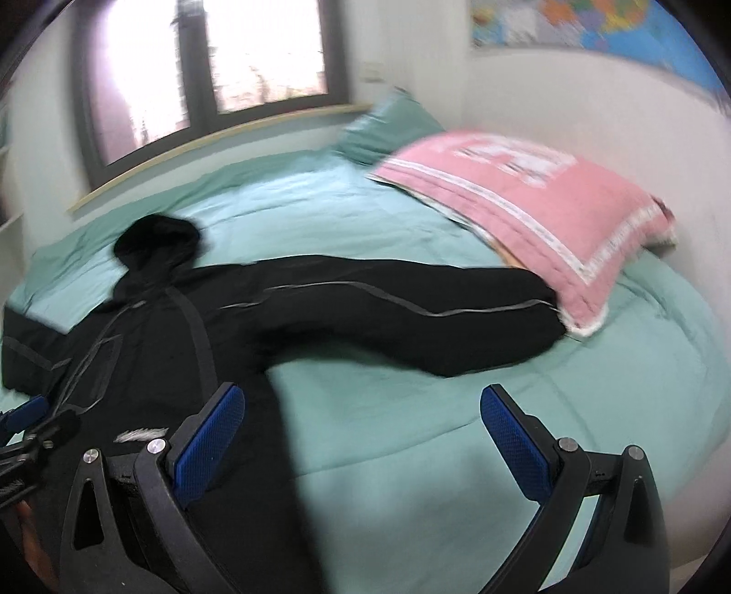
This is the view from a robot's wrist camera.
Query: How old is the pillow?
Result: The photo cannot show its age.
Query: I'd like the distance from the camera to the spot at pixel (x=149, y=340). Give it in millimeters.
Result: 340 mm
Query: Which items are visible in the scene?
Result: The scene shows a bed with teal bedding, a pink pillow, a teal pillow, a black garment, a window, a colourful picture on the wall and gripper parts with blue pads.
Query: Which one is deeper in the image, the spot at pixel (x=483, y=207) or the pink pillow located at (x=539, y=205)?
Result: the spot at pixel (x=483, y=207)
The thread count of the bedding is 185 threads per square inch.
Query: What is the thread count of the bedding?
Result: The thread count of the bedding is 185 threads per square inch.
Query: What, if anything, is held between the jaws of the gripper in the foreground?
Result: The gripper's jaws are open and nothing is held between them.
Query: Ranking the spot at pixel (x=367, y=181) and the spot at pixel (x=207, y=446) by distance from the camera, which comes out farther?
Result: the spot at pixel (x=367, y=181)
Query: I'm wondering how far the spot at pixel (x=364, y=157) is from the pink pillow located at (x=539, y=205). Give it in millimeters.
Result: 628 mm
